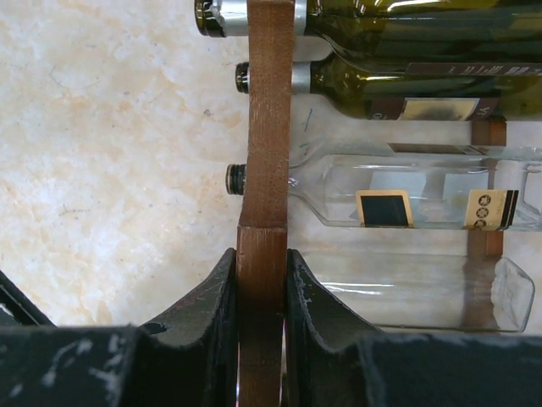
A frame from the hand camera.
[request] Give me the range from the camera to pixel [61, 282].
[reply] approx. 37.3 centimetres
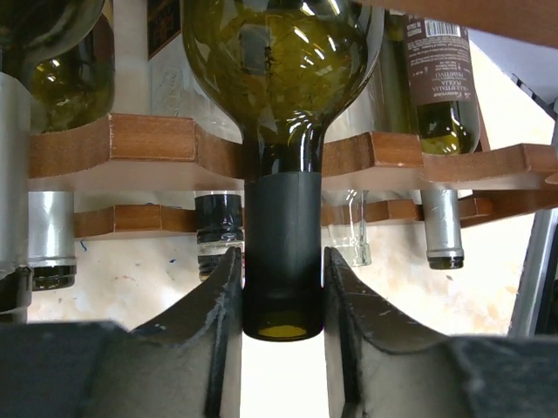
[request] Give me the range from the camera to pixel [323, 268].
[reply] approx. 12.9 centimetres
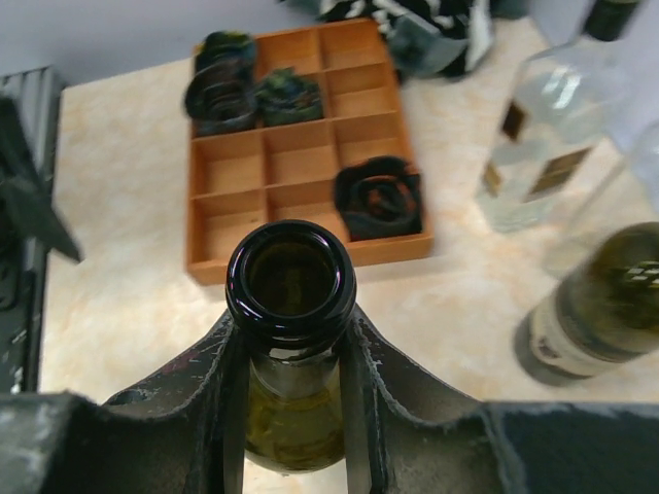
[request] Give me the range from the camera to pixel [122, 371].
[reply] approx. 46.5 centimetres
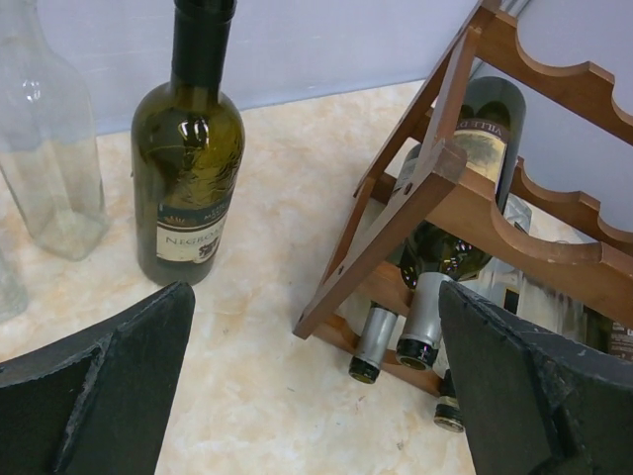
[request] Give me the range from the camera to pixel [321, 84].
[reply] approx. 63.4 centimetres
